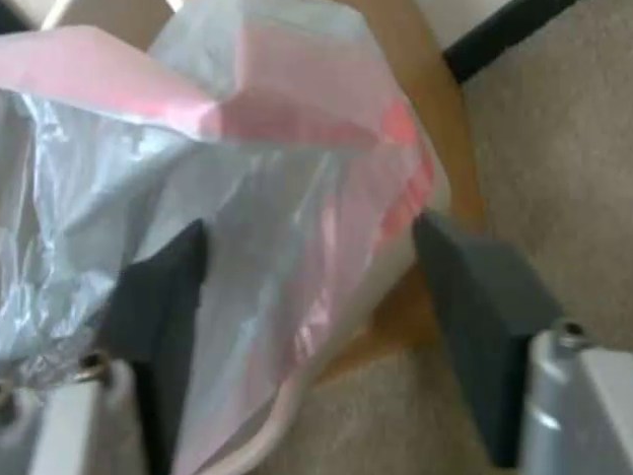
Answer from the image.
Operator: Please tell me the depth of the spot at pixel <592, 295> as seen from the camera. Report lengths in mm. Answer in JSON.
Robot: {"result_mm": 531}
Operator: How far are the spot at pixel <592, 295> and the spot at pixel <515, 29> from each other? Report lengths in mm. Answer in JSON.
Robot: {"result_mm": 314}
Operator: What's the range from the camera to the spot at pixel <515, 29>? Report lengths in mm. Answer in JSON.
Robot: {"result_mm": 703}
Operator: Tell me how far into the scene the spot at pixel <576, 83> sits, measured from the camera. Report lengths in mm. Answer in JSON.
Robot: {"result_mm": 634}
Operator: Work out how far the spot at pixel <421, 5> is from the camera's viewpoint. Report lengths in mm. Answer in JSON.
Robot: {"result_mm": 687}
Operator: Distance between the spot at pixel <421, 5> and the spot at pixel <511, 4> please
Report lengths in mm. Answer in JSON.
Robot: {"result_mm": 120}
